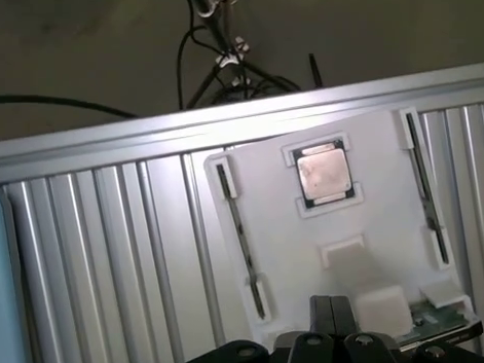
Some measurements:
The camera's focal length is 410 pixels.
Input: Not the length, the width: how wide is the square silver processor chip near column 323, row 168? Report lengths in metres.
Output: Around 0.042 metres.
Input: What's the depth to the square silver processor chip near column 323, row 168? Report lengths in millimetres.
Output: Around 346 millimetres.
